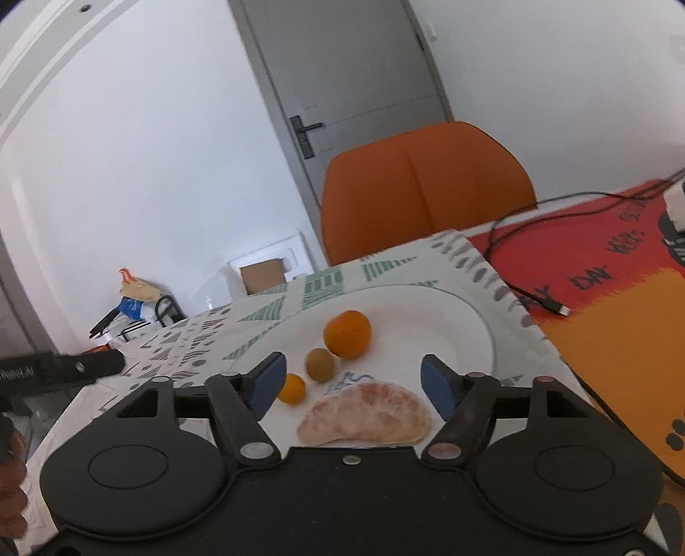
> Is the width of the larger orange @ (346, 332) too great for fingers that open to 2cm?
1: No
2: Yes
2
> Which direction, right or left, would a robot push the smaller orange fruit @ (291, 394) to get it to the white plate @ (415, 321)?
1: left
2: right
2
